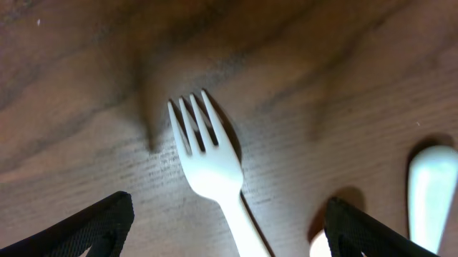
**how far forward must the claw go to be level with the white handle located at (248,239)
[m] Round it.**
Approx. 0.03 m.

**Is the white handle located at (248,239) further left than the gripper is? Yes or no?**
No.

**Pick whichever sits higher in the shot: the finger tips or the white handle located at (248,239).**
The finger tips.

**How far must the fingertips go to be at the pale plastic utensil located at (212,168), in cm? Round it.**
Approx. 2 cm.

